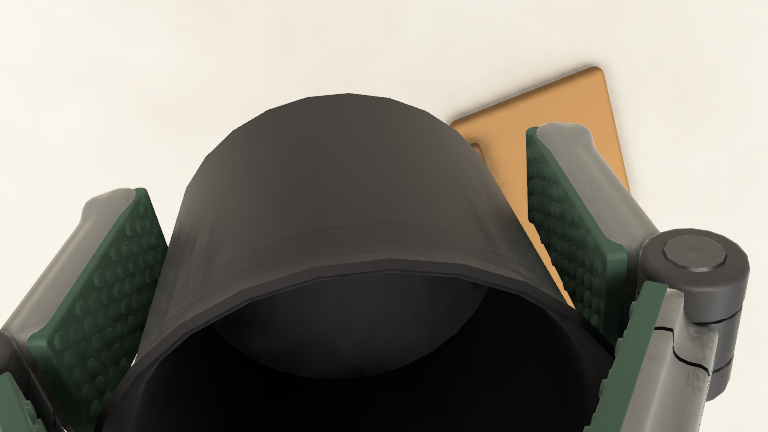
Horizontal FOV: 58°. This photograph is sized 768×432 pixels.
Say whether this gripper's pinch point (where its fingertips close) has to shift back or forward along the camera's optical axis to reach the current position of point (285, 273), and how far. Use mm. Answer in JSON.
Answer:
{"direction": "back", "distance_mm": 59}

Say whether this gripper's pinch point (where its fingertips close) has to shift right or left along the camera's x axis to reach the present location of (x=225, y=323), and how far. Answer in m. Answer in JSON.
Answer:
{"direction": "left", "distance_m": 0.034}

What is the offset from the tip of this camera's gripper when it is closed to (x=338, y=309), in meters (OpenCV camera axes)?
(-0.003, 0.027, 0.037)

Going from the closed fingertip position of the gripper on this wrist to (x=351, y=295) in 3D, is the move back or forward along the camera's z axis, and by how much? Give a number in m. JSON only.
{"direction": "forward", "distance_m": 0.035}

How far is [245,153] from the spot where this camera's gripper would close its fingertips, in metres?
0.02

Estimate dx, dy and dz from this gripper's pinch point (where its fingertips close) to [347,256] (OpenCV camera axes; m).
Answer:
(0.005, 0.007, -0.057)

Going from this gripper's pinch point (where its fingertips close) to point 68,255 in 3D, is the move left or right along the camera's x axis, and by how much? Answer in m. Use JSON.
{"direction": "left", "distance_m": 0.050}

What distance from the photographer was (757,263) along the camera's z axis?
47.0 centimetres

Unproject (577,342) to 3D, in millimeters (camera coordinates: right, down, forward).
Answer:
(33, 22, 120)

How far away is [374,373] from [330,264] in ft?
0.39

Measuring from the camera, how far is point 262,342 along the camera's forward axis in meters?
0.20

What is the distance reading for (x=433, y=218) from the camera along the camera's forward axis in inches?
4.62

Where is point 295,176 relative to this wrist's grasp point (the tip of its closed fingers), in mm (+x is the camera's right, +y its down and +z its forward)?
(-7, -6, -26)

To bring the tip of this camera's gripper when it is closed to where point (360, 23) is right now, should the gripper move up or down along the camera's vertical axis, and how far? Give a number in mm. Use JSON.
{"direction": "up", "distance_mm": 100}

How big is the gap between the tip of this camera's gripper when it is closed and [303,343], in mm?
57

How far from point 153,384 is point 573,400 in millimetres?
86

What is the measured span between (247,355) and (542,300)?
4.61 inches

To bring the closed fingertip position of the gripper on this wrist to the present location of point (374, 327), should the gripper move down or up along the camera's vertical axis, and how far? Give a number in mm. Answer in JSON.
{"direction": "down", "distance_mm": 33}

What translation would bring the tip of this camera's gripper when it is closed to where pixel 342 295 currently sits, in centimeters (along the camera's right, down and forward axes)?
(-0.1, 2.3, 3.5)

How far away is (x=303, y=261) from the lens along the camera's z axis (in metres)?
0.10
